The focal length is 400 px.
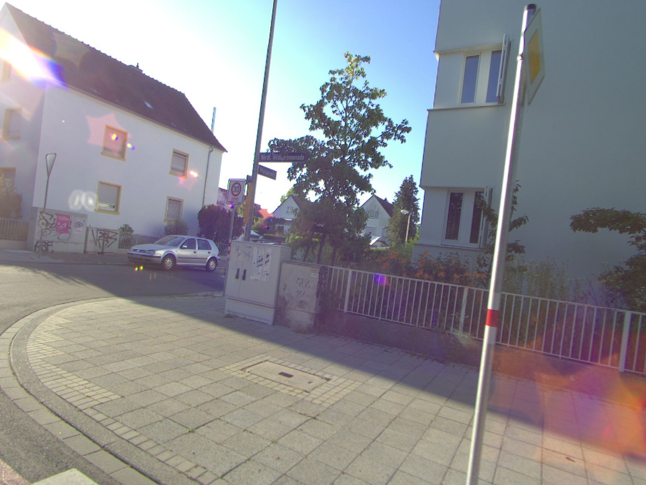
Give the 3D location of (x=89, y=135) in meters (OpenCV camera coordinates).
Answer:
(-12.00, -5.30, 20.10)

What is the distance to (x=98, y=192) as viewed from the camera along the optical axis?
20839 millimetres

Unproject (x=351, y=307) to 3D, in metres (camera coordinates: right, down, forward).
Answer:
(0.52, 1.14, 7.23)

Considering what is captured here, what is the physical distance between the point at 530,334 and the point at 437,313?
1.33m

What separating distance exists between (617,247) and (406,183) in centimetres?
5802

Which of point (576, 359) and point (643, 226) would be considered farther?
point (643, 226)

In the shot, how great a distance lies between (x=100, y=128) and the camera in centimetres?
2056

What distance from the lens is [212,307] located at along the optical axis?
8234 millimetres

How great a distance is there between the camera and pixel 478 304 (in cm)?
631

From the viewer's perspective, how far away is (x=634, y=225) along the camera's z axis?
20.4 feet

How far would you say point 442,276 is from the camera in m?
6.96

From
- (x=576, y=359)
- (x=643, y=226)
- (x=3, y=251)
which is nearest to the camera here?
(x=576, y=359)

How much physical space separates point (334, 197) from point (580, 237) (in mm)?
4689

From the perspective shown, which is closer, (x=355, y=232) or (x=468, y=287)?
(x=468, y=287)

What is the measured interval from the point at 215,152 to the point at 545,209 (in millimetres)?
23860

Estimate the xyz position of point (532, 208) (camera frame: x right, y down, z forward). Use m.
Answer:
(4.07, -0.63, 7.99)

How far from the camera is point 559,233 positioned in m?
7.83

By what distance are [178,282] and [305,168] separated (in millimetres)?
6673

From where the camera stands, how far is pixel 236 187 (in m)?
10.8

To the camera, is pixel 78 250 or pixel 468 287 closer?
pixel 468 287

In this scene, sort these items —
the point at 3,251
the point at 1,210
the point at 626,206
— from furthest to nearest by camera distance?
the point at 1,210
the point at 3,251
the point at 626,206

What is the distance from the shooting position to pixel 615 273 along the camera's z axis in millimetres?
6024

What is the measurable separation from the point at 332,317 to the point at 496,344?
2.58 metres
